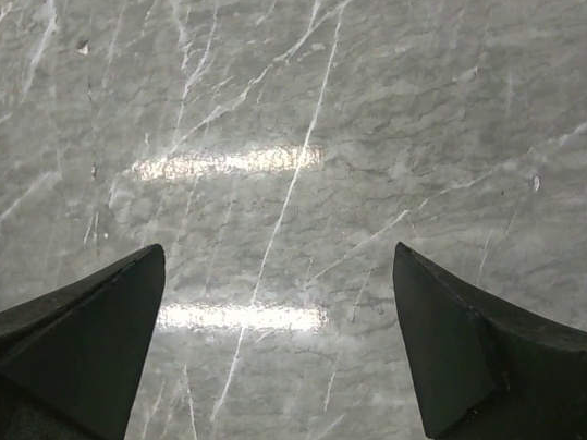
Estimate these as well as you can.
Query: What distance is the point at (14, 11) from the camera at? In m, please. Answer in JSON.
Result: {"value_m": 0.372}
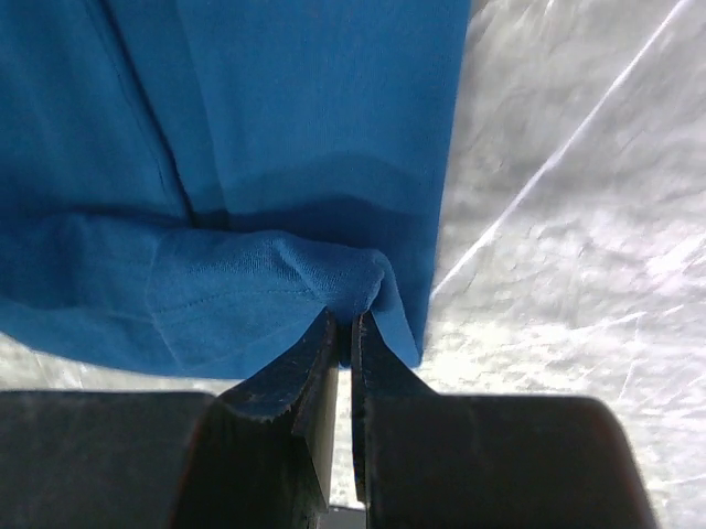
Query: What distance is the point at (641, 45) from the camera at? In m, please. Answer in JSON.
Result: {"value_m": 0.126}
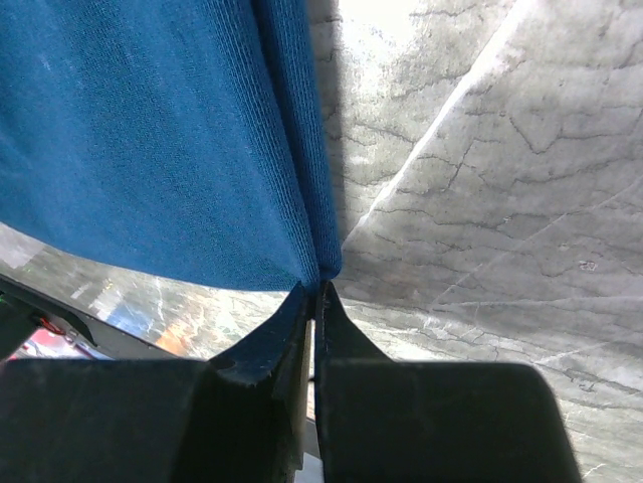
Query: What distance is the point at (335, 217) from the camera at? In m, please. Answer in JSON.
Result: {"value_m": 0.115}
